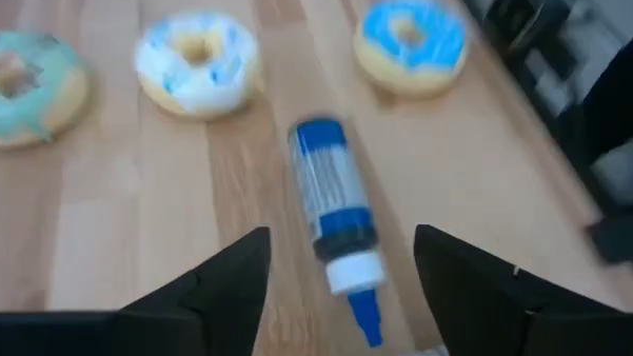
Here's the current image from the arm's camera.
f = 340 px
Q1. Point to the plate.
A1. I'd need a view that shows the plate, and this one doesn't.

Q2. which of point (241, 349) and point (571, 92) does the camera see from farther away
Reply in plain English.
A2. Point (571, 92) is the farther one.

Q3. depth of the blue-capped tube
Reply in plain English.
A3. 6.6 in.

